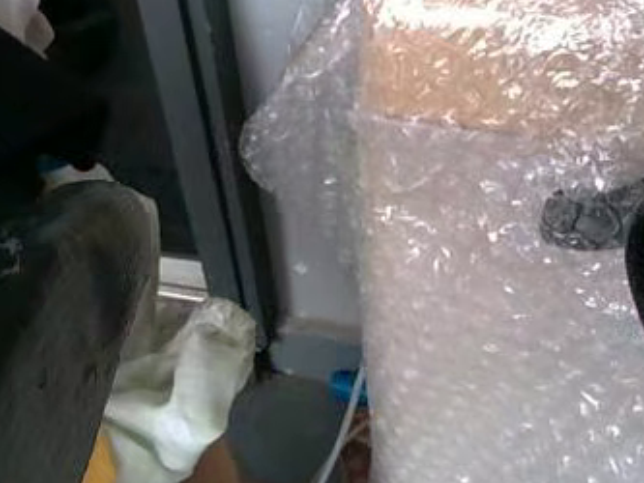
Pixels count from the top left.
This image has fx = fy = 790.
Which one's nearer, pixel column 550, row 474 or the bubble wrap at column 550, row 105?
The bubble wrap at column 550, row 105.

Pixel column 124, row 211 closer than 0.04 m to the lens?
No.

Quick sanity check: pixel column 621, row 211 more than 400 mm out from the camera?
No.

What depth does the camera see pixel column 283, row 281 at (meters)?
~1.005 m.

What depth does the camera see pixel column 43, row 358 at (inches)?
~2.8 in.

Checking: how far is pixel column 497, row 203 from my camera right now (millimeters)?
~225 mm.

